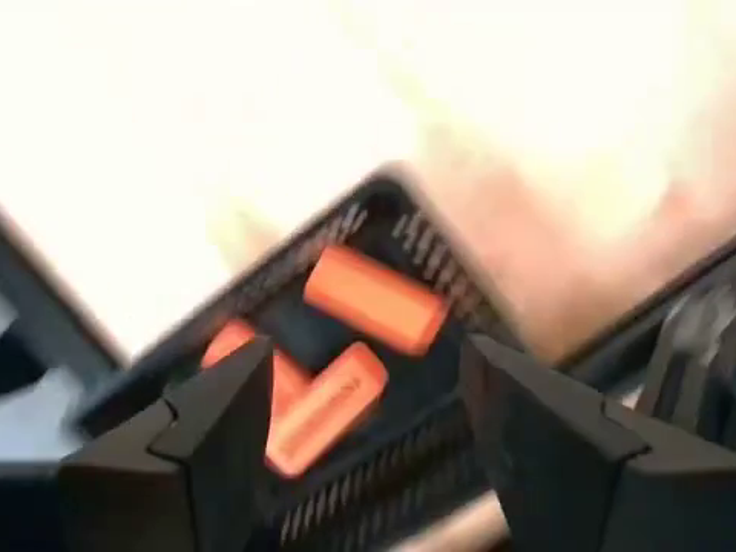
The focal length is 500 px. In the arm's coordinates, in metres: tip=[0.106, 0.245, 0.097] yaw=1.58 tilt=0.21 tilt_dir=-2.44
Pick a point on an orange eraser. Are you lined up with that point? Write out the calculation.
Orange eraser: at (356, 290)
Where the gripper would land: (383, 283)
Error right in the picture ≈ -0.010 m
Error up in the picture ≈ -0.003 m
Picture right, in the arm's axes = (cos(yaw), sin(yaw)) = (cos(1.58), sin(1.58)) = (-0.009, 1.000)
Picture up, in the arm's axes = (-sin(yaw), cos(yaw)) = (-1.000, -0.009)
Move = error right × picture right + error up × picture up = -0.010 × (-0.009, 1.000) + (-0.003) × (-1.000, -0.009) = (0.003, -0.010) m
Goal = tip + move = (0.106, 0.245) + (0.003, -0.010) = (0.109, 0.235) m
Distance to move = √(0.003² + (-0.010)²) = 0.010 m
Lined up (within 0.02 m)? 0.010 < 0.02, so yes
